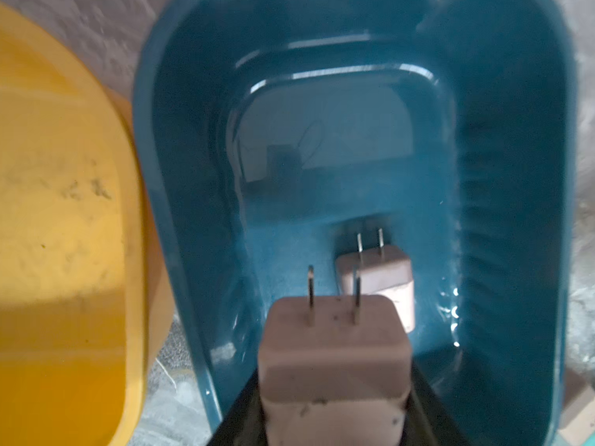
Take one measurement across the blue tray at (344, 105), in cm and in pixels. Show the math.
True span ≈ 16.2 cm
Opposite edges: (153, 211), (571, 211)
Apparent span = 571 − 153 = 418 px
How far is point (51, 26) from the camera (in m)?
0.12
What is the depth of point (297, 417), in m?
0.07
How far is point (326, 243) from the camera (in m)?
0.17
